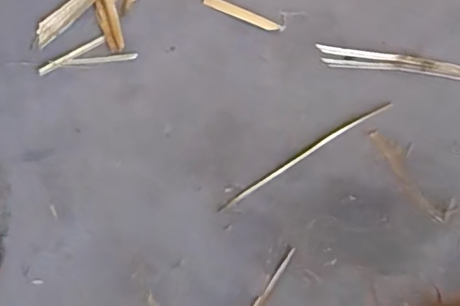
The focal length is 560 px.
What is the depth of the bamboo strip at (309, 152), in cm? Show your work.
Edges: (218, 209), (389, 103)
Actual size ≈ 16.3 cm
Size in the image = √((389 − 218)² + (209 − 103)²) = 201 px
Distance = focal length × actual size / size in the image = 560 × 16.3 / 201 = 45.4 cm
